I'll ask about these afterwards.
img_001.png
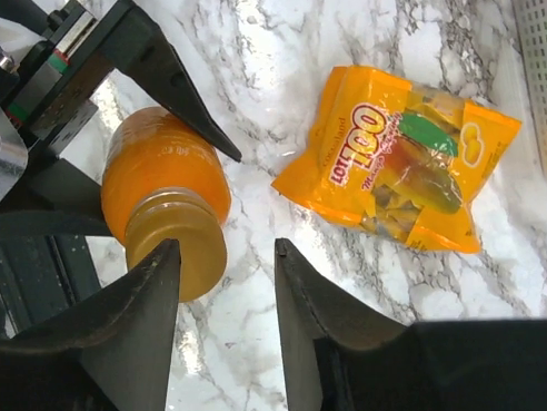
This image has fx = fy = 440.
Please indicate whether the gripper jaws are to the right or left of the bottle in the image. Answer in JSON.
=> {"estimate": "right"}
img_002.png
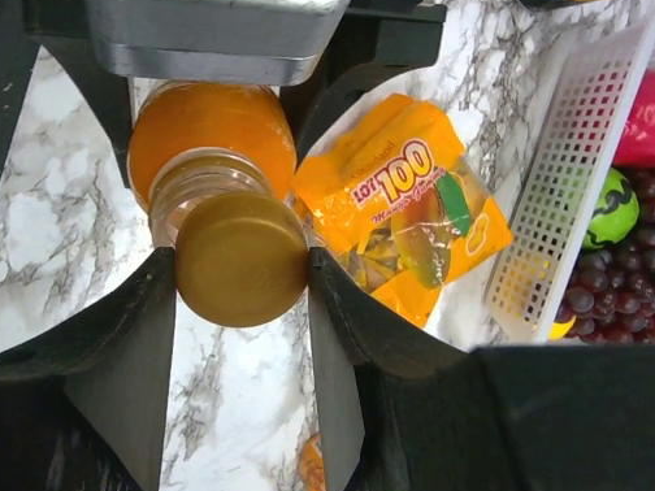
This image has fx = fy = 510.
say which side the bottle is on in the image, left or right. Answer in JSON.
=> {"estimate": "left"}
